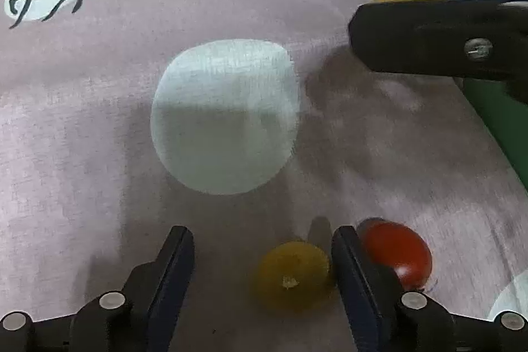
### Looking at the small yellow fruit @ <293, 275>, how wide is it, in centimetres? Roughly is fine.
3

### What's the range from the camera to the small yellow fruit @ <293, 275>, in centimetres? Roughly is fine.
10

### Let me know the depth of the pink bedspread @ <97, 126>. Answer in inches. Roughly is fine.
5

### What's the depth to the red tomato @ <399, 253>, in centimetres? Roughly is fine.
11

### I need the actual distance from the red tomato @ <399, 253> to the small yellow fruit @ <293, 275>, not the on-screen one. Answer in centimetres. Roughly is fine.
4

